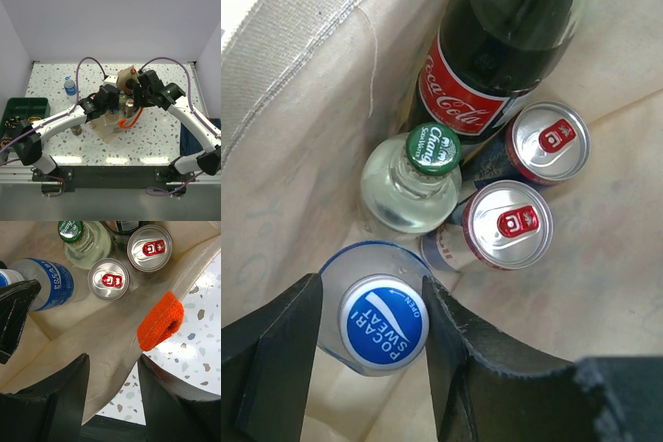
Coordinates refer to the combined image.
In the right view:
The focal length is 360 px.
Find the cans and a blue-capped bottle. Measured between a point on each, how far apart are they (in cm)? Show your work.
Cans: at (512, 222), depth ≈ 20.4 cm
Blue-capped bottle: at (384, 324), depth ≈ 11.1 cm
Difference across the image ≈ 7.8 cm
Depth difference = 20.4 − 11.1 = 9.3 cm
Total distance = √(difference across the image² + depth difference²) = √(7.8² + 9.3²) = 12.1 cm
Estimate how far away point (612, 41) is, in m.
0.166
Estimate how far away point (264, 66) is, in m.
0.094
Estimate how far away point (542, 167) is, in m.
0.215
